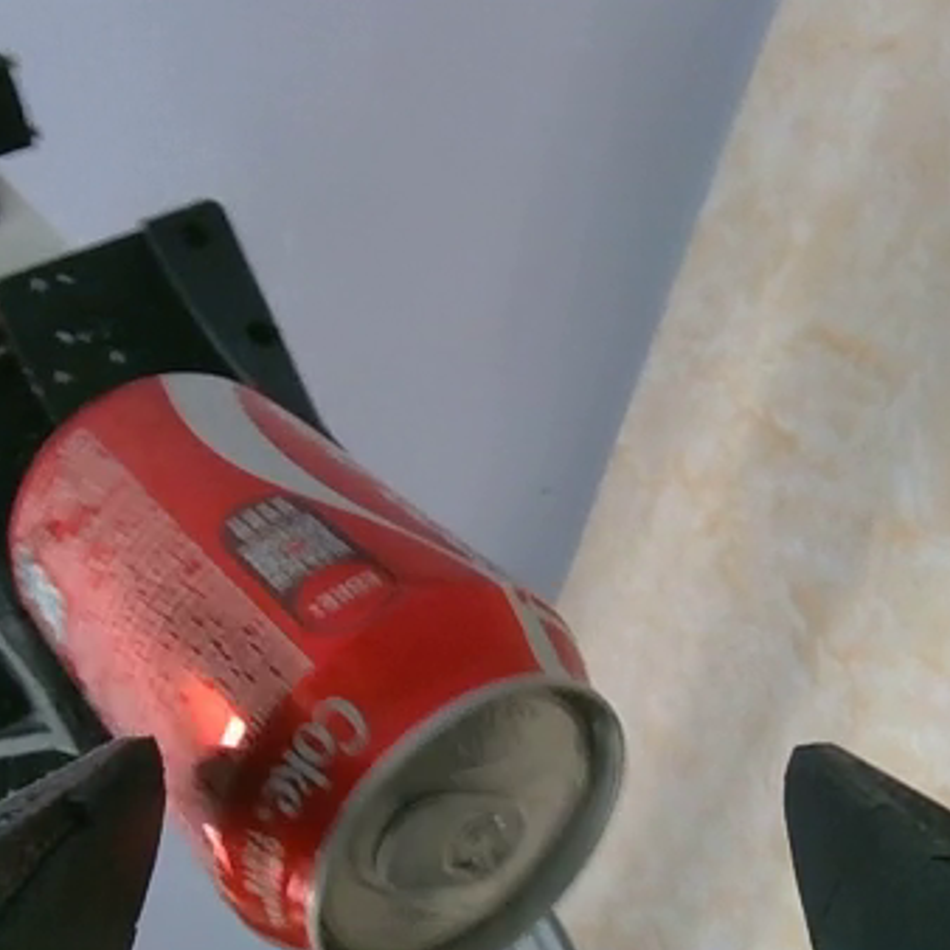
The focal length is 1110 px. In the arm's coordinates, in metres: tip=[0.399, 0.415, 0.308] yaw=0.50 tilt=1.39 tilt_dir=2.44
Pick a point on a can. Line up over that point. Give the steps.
Can: pixel (378, 720)
Where the gripper would land: (478, 746)
Offset right in the image ≈ 0.002 m
Offset up in the image ≈ 0.001 m
Image right, in the arm's axes = (cos(yaw), sin(yaw)) = (cos(0.50), sin(0.50)) = (0.878, 0.479)
Image up, in the arm's axes = (-sin(yaw), cos(yaw)) = (-0.479, 0.878)
Move = offset right * image right + offset up * image up = 0.002 * (0.878, 0.479) + 0.001 * (-0.479, 0.878) = (0.001, 0.002) m
Target = tip + move = (0.399, 0.415) + (0.001, 0.002) = (0.400, 0.417) m
Distance to move = sqrt(0.001^2 + 0.002^2) = 0.002 m
Lined up before the move (within 0.02 m)? 0.002 < 0.02, so yes
